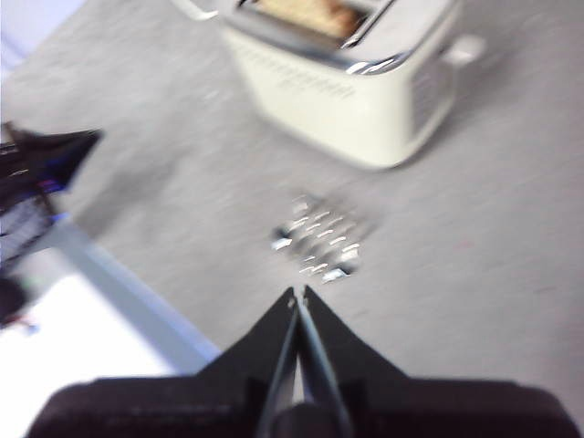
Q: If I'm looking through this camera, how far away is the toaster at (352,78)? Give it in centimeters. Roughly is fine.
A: 38 cm
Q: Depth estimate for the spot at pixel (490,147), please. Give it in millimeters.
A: 494 mm
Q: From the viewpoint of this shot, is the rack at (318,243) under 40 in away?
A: yes
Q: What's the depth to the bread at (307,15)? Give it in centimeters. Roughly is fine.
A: 39 cm
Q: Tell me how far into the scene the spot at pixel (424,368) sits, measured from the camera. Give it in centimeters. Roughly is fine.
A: 41 cm
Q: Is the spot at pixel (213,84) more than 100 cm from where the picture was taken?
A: no
